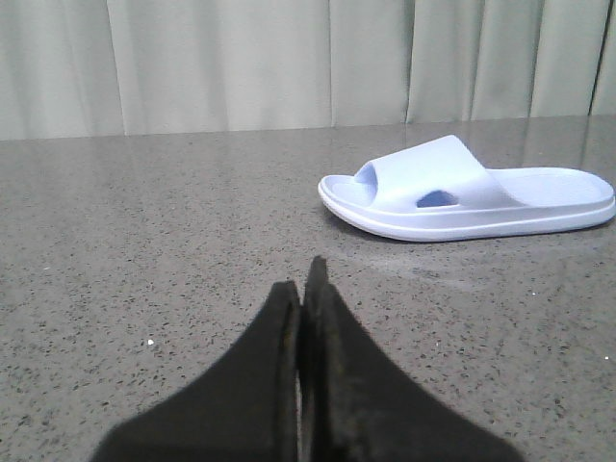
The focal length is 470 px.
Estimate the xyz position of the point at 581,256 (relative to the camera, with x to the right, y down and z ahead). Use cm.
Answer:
(18.7, 3.2, 32.6)

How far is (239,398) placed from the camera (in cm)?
6.6

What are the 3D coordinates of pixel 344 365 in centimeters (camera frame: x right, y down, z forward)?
(0.6, 2.6, 8.0)

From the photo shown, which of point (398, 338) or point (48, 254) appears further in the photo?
point (48, 254)

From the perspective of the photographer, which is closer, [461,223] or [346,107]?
[461,223]

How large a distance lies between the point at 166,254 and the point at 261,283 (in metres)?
0.09

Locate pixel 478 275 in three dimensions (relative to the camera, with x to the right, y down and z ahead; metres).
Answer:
(0.111, 0.043, 0.309)

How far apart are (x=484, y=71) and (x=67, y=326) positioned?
65.5 cm

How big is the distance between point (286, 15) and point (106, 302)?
506 millimetres

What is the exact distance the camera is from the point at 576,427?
0.20 m

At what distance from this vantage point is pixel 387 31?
2.225 feet

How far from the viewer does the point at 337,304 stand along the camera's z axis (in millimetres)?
107

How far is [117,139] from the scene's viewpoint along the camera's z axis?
0.71 m

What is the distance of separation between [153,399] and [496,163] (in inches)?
17.39

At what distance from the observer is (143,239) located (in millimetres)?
380

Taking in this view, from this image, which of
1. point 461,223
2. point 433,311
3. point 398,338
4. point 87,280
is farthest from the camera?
point 461,223

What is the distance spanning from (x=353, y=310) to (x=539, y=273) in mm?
128

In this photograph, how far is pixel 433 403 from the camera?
6.9 cm

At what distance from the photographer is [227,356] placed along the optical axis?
8.1 centimetres

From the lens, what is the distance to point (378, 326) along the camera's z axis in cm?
26.2

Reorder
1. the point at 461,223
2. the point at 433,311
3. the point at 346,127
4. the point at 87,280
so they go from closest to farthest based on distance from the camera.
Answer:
the point at 433,311 → the point at 87,280 → the point at 461,223 → the point at 346,127

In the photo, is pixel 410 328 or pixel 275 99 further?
pixel 275 99

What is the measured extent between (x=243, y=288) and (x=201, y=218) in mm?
131
